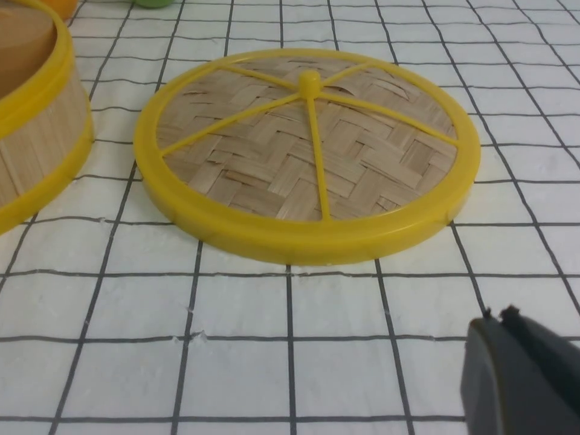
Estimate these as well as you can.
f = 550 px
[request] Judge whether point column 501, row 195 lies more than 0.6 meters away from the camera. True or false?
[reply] False
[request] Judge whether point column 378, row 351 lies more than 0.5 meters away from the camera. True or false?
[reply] False
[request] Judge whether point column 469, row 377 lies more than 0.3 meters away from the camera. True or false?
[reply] False
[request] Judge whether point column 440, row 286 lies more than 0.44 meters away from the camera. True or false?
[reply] False
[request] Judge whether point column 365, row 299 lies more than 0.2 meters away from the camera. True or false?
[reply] True
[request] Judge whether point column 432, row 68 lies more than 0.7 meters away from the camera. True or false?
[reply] False
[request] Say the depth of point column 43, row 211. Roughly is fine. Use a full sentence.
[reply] Point column 43, row 211 sits 0.33 meters from the camera.
